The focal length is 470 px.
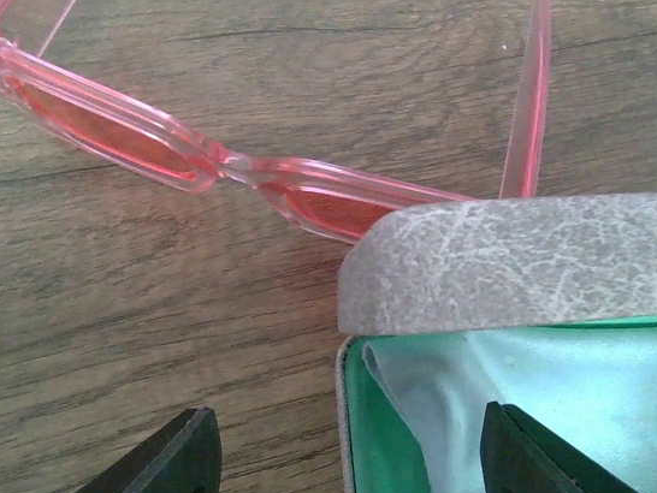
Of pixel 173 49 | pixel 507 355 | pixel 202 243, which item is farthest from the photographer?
pixel 173 49

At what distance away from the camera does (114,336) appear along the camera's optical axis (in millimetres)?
133

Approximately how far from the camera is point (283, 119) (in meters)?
0.159

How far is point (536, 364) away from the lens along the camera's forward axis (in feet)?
0.398

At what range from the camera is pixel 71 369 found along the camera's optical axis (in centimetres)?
13.0

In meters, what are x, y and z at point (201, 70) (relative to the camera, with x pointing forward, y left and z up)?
(0.163, 0.043, 0.060)

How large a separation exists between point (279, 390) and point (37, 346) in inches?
2.65

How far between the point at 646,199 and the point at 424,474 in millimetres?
90

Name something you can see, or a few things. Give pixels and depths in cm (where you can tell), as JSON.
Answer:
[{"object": "open case", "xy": [537, 265], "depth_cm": 5.7}, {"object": "sunglasses", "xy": [248, 174]}]

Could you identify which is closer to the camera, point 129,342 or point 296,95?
point 129,342

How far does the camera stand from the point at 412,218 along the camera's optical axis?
6.0 cm

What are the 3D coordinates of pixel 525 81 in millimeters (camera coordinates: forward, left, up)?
(171, -72, 61)

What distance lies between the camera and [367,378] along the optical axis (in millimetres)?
131

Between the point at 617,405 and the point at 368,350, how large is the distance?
0.069m

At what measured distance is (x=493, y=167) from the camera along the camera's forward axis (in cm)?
15.9

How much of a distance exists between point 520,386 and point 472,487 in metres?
0.028

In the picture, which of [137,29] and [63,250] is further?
[137,29]

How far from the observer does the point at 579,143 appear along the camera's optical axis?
0.164 m
